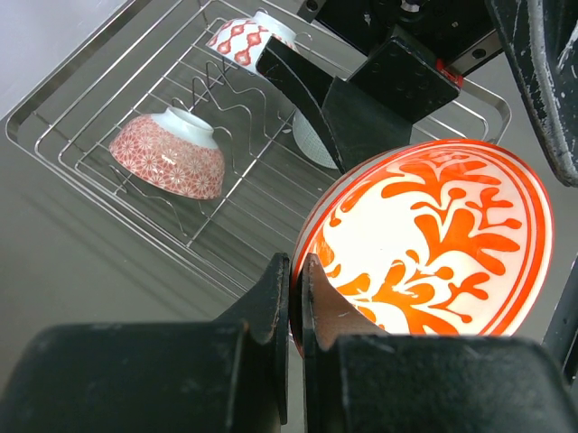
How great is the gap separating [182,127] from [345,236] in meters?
0.222

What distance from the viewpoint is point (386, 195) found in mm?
163

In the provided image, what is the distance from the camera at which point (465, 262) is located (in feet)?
0.561

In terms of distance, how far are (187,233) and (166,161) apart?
0.123 metres

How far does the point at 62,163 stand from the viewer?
1.418 feet

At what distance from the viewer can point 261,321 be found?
0.079 metres

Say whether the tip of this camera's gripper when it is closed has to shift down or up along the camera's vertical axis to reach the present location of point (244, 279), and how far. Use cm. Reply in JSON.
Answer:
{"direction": "down", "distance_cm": 5.1}

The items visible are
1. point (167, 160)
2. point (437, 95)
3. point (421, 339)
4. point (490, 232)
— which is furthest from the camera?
point (167, 160)

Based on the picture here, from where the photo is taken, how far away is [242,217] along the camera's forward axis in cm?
42.1

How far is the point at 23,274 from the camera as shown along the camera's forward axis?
0.396m

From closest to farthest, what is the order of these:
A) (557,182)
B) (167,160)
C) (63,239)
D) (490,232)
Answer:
(490,232) < (167,160) < (63,239) < (557,182)

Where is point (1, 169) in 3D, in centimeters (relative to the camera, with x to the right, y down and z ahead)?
(-36.4, -6.0, 43.4)

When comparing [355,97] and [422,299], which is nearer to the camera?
[422,299]

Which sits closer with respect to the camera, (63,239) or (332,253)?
(332,253)

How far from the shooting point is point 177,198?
0.426 metres

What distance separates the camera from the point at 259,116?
461mm

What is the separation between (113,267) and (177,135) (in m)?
0.184

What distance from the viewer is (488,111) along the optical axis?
0.473 m

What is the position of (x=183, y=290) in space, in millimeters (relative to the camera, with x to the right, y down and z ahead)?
(-123, 83, 394)

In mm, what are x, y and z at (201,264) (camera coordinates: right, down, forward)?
(-105, 55, 404)

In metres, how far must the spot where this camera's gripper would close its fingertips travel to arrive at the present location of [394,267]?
0.059

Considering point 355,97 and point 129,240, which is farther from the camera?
point 129,240

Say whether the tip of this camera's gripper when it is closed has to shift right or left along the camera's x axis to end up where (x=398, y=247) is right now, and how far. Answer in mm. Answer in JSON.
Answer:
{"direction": "right", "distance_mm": 52}

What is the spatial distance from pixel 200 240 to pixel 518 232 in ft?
1.089

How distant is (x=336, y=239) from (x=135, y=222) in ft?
1.071

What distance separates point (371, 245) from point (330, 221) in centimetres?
3.0

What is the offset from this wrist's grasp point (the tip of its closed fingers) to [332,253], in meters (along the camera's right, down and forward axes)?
(0.017, -0.002, 0.017)
